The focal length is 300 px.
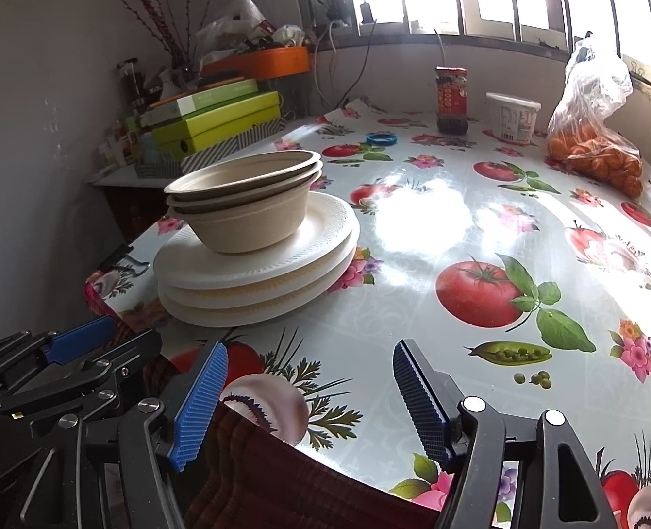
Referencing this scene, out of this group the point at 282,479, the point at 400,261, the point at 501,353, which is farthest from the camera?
the point at 400,261

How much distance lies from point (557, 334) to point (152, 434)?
0.722ft

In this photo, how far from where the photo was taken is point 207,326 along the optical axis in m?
0.185

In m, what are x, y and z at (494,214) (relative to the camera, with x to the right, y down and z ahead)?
(0.174, -0.051, 0.269)

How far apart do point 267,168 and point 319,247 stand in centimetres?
13.0

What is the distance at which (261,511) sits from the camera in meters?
0.124

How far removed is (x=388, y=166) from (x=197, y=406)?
0.380 m

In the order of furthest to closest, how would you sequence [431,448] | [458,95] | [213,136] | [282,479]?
[213,136] → [458,95] → [282,479] → [431,448]

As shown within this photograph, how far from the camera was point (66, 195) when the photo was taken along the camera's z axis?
73.1 cm

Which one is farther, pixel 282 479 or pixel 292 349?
pixel 292 349

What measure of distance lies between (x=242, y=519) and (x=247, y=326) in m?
0.133

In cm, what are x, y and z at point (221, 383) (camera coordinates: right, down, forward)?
(-4.0, 4.6, 10.4)

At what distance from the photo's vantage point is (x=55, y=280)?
74.8 cm

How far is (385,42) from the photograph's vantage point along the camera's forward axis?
1.962 feet

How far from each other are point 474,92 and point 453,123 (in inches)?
7.41

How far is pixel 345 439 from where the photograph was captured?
127mm

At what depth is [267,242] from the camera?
22.1 centimetres

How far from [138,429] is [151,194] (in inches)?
42.51

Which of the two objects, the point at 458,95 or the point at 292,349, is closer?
the point at 292,349

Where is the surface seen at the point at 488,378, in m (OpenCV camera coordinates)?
(0.091, 0.063, 0.140)

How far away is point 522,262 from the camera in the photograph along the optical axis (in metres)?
0.209

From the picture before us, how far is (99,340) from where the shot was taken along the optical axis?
0.151 metres

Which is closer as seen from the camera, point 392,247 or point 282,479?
point 282,479
